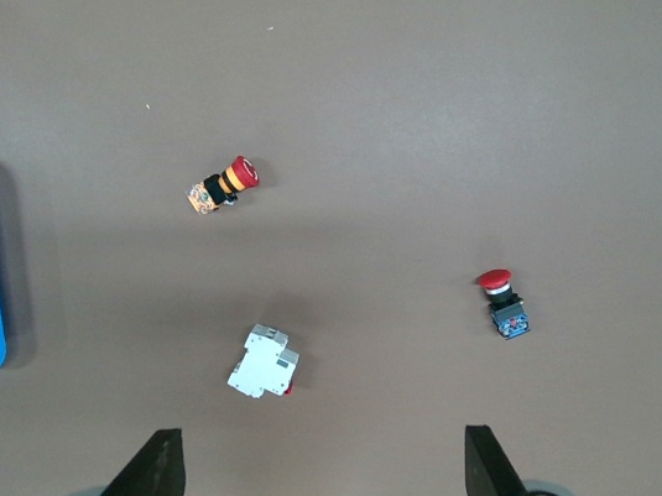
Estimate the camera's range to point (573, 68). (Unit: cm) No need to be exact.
I'd estimate 52 cm.
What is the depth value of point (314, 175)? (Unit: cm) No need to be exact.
About 56 cm.
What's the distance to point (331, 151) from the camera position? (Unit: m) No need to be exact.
I'd estimate 0.56 m.
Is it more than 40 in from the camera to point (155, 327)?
No.
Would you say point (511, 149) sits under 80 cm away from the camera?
Yes.
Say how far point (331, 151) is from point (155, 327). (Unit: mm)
Looks like 309 mm.
